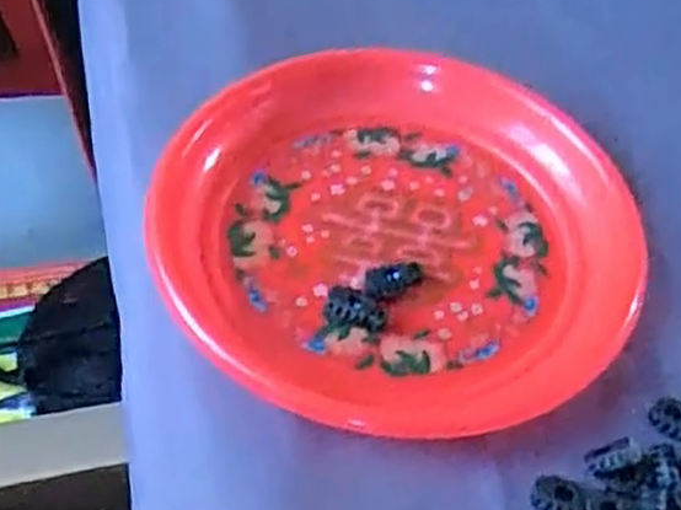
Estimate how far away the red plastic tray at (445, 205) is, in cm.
44.0
